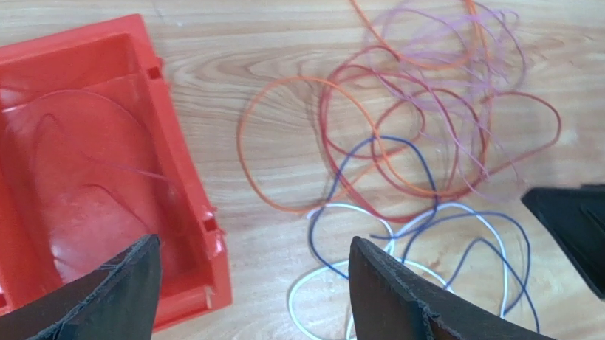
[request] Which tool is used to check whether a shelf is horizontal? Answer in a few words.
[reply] A spirit level
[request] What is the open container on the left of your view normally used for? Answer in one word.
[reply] Storage
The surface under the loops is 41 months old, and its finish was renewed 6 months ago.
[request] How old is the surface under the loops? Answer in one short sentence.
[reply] The surface is 41 months old.
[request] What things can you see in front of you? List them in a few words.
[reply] Red bin, colourful thin loops, wood-grain surface, black gripper fingers, black object at right
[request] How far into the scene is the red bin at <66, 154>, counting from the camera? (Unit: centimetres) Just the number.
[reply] 30.7
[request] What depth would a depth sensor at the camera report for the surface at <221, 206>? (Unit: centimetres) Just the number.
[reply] 33.9
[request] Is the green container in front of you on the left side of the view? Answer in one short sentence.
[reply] The container is on the left, but it is red, not green.
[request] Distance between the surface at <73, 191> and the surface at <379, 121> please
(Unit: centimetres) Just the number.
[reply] 23.1
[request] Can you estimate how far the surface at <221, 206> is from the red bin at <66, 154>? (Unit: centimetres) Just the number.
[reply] 11.1
